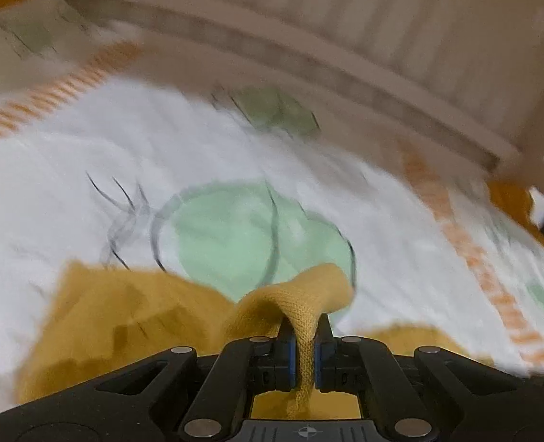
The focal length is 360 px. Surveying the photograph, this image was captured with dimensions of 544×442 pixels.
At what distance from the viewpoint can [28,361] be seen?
0.173 meters

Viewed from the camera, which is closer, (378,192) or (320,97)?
(378,192)

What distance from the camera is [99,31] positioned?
0.752 meters

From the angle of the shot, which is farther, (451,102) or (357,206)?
(451,102)

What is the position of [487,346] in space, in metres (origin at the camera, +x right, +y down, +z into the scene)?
(0.260, 0.151, 0.354)

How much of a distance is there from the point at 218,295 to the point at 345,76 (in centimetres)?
88.1

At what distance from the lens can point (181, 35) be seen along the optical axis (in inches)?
35.52

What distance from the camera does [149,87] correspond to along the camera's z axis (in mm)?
650

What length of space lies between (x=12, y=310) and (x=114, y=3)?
38.27 inches

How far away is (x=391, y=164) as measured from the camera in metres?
0.844

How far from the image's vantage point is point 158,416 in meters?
0.065

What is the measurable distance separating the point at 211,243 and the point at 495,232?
2.214 feet

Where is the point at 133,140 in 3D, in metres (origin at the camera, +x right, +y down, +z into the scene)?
(-0.199, -0.116, 0.474)

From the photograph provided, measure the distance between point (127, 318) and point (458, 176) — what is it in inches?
41.01

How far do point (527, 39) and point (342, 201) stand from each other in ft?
3.403

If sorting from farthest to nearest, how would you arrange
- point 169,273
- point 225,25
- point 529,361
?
point 225,25, point 529,361, point 169,273

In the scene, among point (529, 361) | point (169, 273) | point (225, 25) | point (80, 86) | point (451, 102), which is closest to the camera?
point (169, 273)

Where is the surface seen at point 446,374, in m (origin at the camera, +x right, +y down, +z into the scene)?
(0.042, 0.037, 0.073)

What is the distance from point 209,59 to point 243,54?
10.4 centimetres

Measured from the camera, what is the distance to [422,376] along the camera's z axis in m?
0.079

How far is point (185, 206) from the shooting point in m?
0.396

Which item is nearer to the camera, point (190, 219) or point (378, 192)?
point (190, 219)

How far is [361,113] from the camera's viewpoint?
39.27 inches
